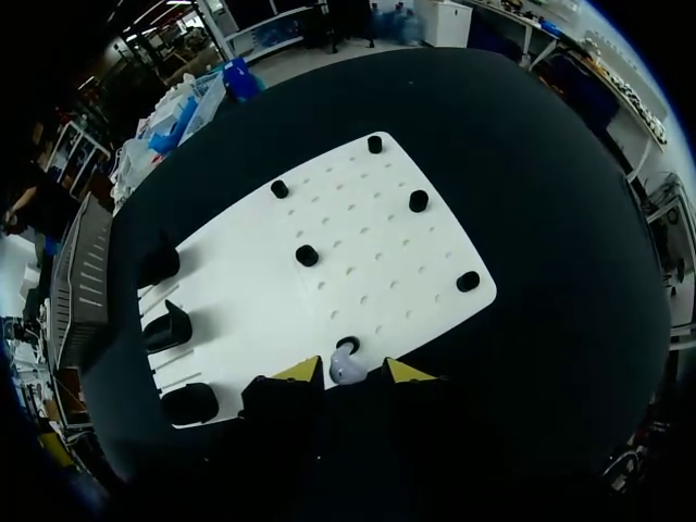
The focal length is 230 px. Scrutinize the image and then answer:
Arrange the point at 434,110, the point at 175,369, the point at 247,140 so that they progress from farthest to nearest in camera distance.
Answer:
the point at 247,140
the point at 434,110
the point at 175,369

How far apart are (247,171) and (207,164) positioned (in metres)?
0.074

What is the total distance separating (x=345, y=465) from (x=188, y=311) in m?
0.172

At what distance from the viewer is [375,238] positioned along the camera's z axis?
14.6 centimetres

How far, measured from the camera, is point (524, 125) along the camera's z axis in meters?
0.164

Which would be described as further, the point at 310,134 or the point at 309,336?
the point at 310,134

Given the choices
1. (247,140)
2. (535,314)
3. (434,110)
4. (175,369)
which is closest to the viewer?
(535,314)

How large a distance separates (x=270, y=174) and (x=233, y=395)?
0.607ft

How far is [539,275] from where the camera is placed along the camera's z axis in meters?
0.131

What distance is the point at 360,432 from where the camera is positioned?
12.6 cm

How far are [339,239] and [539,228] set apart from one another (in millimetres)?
162

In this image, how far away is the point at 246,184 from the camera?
0.183 metres

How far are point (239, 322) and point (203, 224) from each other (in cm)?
10.7

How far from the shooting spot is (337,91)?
20.3cm

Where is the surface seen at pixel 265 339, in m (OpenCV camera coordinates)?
(-0.058, 0.045, 0.141)

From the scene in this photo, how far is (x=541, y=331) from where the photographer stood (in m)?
0.122

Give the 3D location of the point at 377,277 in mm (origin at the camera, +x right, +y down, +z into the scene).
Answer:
(15, 3, 141)

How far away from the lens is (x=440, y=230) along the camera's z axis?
5.59 inches

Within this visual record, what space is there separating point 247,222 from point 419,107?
199 millimetres

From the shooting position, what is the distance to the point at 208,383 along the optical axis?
13.9 centimetres

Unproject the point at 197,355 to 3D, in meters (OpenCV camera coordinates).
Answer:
(-0.125, 0.066, 0.145)

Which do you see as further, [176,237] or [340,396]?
[176,237]

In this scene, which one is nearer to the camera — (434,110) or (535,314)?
(535,314)
